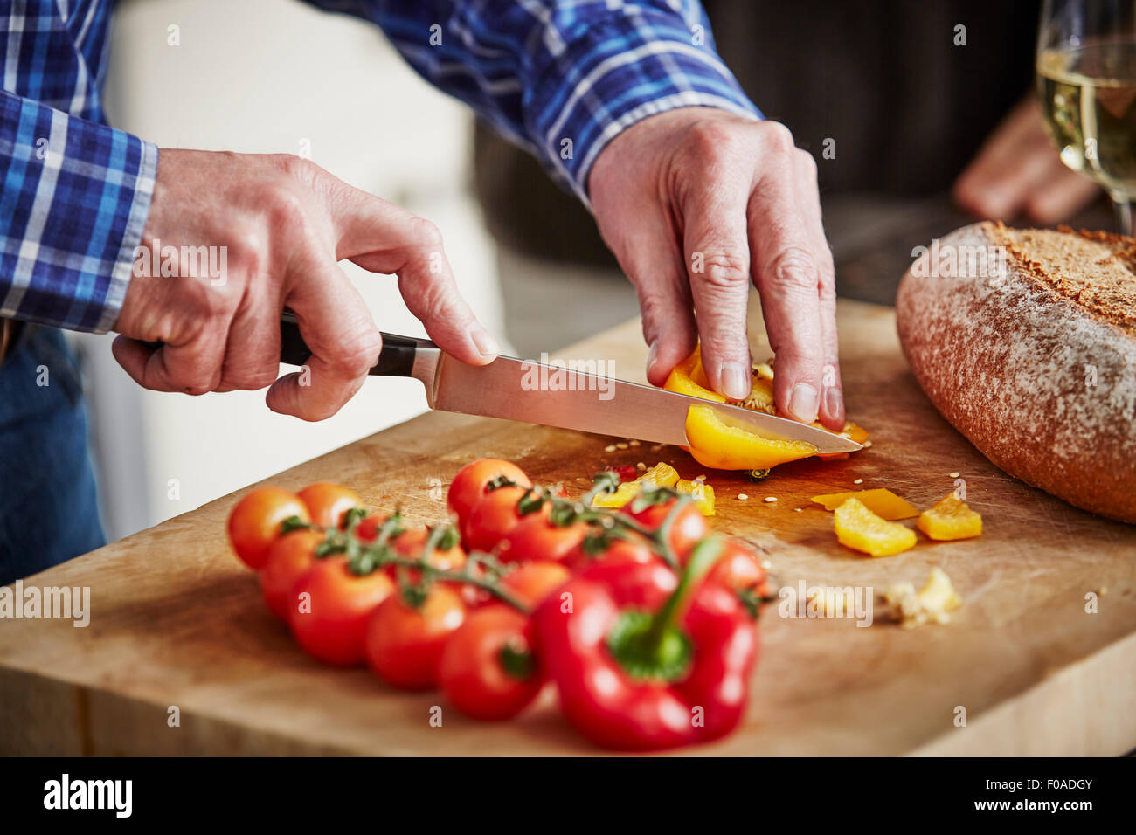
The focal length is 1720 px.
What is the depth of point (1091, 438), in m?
0.746
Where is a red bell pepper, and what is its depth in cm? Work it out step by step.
Position in the image: (647, 652)
Endpoints: (536, 634), (752, 668)
Size in pixels = √((752 − 536)² + (668 − 634)²) = 219 px
Actual size ≈ 7.5 cm
Distance from the camera = focal length × actual size ÷ size in pixels = 1720 × 7.5 ÷ 219 = 58.9 cm
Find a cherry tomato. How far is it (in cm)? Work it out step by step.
Position in the image: (489, 665)
Endpoints: (484, 719), (496, 603)
Size in pixels = √((496 − 484)² + (719 − 603)²) = 117 px
Actual size ≈ 4.1 cm
Distance from the camera = focal length × actual size ÷ size in pixels = 1720 × 4.1 ÷ 117 = 60.3 cm
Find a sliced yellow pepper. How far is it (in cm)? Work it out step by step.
Position in the image: (738, 437)
Endpoints: (663, 386), (845, 457)
Size in pixels = √((845 − 663)² + (457 − 386)²) = 195 px
Actual size ≈ 9.1 cm
Distance from the camera = focal length × actual size ÷ size in pixels = 1720 × 9.1 ÷ 195 = 80.3 cm
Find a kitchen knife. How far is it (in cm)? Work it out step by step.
Position in the image: (557, 396)
Endpoints: (280, 347), (858, 446)
Size in pixels = √((858 − 280)² + (446 − 347)²) = 586 px
Actual size ≈ 27.5 cm
Distance from the camera = focal length × actual size ÷ size in pixels = 1720 × 27.5 ÷ 586 = 80.7 cm
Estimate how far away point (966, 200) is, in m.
1.172
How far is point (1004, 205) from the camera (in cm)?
114.9
